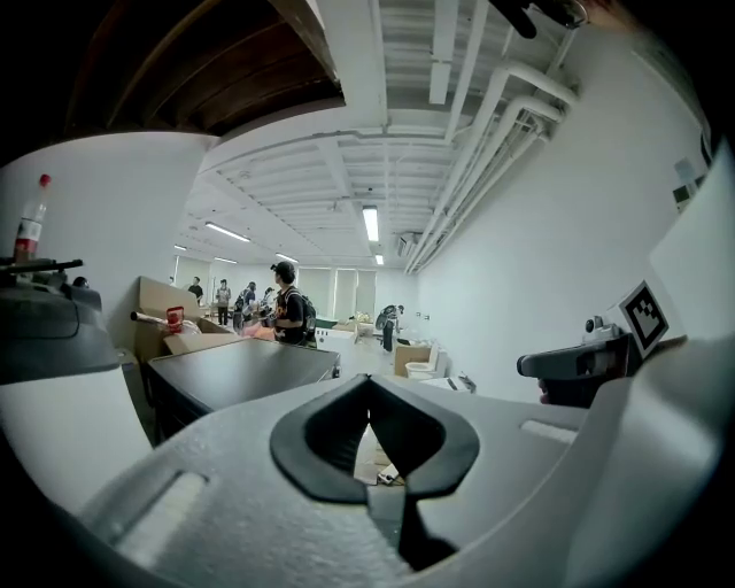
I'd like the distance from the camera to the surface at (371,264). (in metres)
5.331 metres
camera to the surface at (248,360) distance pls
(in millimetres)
571 millimetres
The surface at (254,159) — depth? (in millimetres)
1536 millimetres
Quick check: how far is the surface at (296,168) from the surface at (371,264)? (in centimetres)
375.6 centimetres
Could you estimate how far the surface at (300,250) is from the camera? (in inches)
196.5 inches
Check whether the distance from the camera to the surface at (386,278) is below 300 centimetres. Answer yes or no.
no
